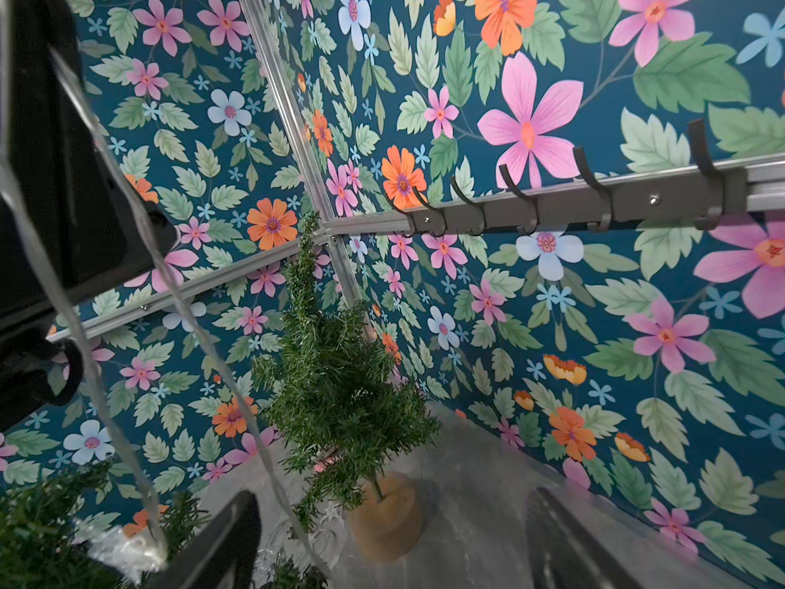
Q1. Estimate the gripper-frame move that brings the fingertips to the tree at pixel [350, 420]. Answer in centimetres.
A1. Left by 3.8 cm, down by 19.7 cm, forward by 23.9 cm

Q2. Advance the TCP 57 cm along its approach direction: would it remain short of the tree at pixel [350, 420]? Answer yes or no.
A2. No

